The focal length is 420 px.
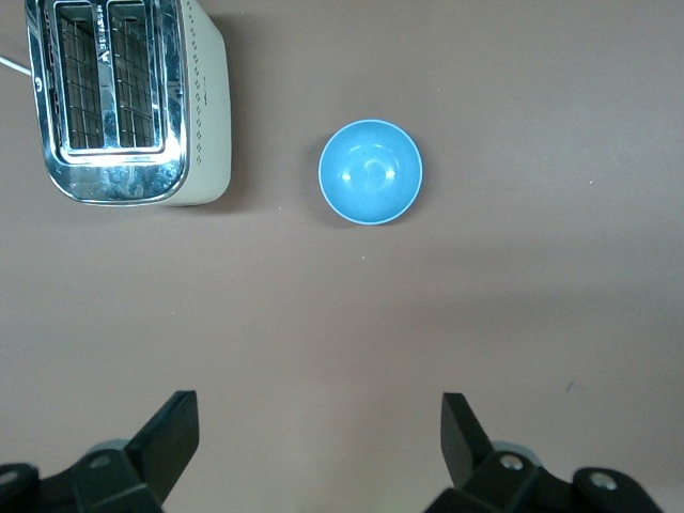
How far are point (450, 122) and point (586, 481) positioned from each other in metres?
0.554

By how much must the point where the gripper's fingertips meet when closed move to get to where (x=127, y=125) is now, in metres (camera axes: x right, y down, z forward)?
(-0.220, -0.205, 0.270)

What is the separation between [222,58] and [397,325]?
436 mm

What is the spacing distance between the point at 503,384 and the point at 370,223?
1.068 feet

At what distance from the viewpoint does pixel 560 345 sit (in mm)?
619

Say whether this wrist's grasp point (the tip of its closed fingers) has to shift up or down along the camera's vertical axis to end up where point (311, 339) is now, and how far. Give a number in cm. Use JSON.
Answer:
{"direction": "down", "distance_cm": 5.5}

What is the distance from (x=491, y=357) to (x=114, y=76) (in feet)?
1.972

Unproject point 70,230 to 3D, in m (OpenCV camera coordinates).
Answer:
(-0.407, -0.045, 0.606)

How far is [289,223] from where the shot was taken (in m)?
0.604

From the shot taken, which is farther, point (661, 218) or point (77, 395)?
point (77, 395)

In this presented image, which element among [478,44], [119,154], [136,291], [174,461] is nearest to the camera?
[174,461]

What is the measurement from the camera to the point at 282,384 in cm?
63.2

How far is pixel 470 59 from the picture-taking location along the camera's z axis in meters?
0.571

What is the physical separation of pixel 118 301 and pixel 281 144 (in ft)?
1.115

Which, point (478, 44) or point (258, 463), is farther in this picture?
point (258, 463)

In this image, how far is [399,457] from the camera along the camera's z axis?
0.644 meters

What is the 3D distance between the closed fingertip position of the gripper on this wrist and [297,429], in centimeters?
52.0

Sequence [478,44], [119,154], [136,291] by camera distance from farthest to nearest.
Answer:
[136,291] → [478,44] → [119,154]

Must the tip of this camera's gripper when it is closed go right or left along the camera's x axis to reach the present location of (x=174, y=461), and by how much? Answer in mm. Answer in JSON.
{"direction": "left", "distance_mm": 44}

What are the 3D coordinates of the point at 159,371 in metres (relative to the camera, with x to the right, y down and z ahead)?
(-0.285, 0.169, 0.632)

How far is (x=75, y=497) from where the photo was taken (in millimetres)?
95

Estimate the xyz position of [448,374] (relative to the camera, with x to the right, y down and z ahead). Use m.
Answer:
(0.156, 0.172, 0.627)

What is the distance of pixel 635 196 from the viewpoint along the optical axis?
1.937ft

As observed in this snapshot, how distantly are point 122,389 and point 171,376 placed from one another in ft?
0.267

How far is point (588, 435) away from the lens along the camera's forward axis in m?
0.636

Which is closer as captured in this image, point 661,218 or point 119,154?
point 119,154

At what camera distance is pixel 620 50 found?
0.567 meters
